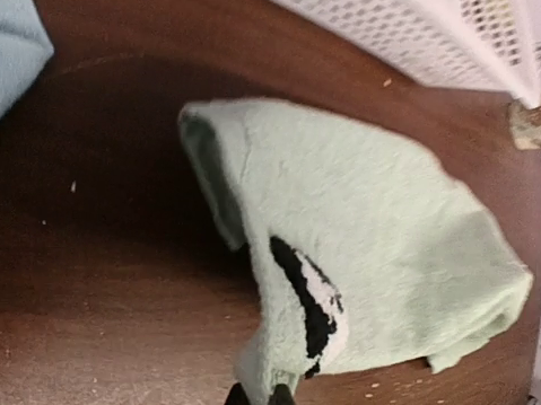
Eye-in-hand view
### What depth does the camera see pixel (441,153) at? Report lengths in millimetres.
It's about 339 millimetres away.

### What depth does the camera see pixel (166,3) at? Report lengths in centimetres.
Approximately 18.9 centimetres.

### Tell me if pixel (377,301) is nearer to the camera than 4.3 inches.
nope

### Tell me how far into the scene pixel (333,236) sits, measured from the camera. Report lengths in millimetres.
I'd say 233 millimetres.

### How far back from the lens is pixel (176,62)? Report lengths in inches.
Looks like 7.6 inches.

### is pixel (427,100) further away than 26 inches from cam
nope

